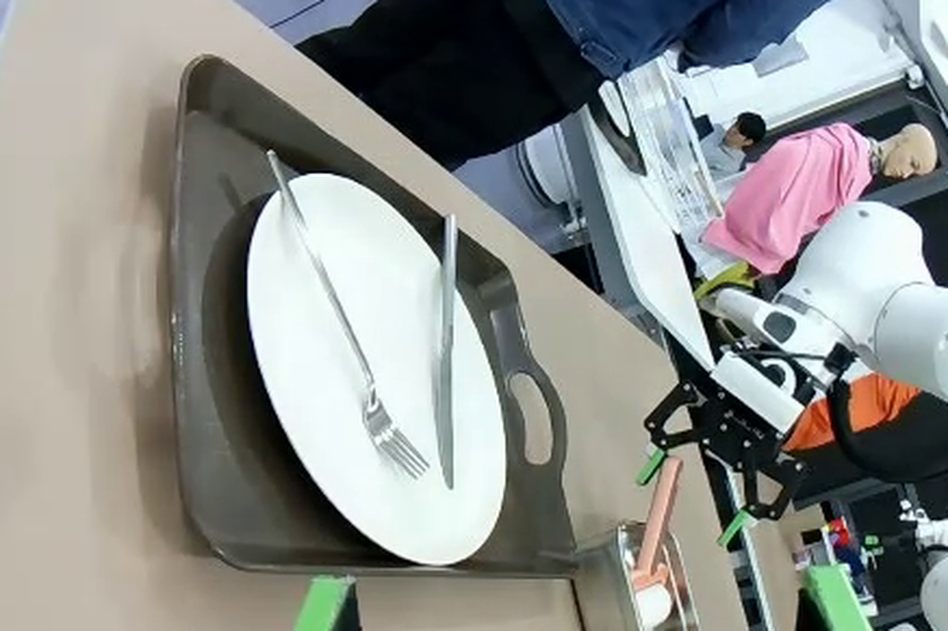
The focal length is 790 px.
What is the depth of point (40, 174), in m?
0.29
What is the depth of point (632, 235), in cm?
153.7
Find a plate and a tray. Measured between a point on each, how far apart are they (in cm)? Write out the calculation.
Plate: pixel (385, 269), depth ≈ 51.5 cm
Tray: pixel (254, 504), depth ≈ 35.0 cm
Difference across the image ≈ 13.4 cm
Depth difference = 51.5 - 35.0 = 16.5 cm
Total distance = sqrt(difference across the image^2 + depth difference^2) = sqrt(13.4^2 + 16.5^2) = 21.3 cm
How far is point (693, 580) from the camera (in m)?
1.01
